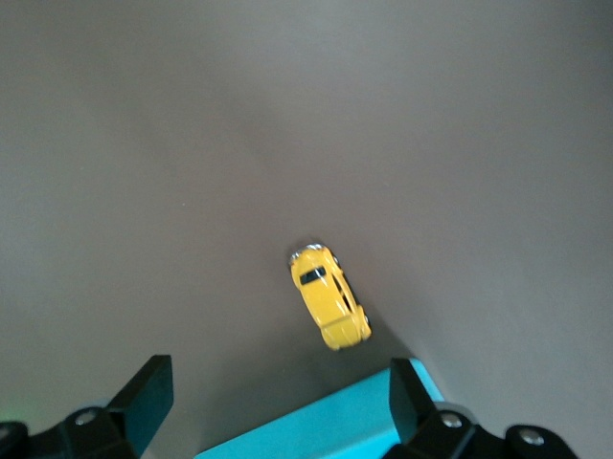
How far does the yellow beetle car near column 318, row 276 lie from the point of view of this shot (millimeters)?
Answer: Around 343 millimeters.
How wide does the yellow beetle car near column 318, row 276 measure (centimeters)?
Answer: 4 centimeters wide.
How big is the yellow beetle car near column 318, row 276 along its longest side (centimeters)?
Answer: Looks like 11 centimeters.
